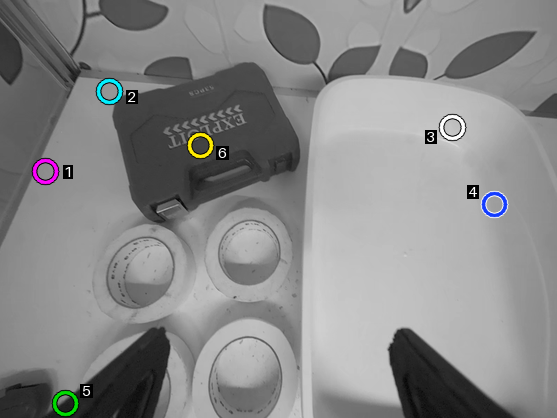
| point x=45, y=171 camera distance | 36.8 centimetres. |
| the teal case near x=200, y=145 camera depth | 33.6 centimetres. |
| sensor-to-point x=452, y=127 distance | 40.1 centimetres. |
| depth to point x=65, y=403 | 6.0 centimetres. |
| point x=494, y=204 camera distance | 37.8 centimetres. |
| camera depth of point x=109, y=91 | 42.5 centimetres. |
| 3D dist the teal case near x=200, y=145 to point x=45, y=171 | 25.8 centimetres. |
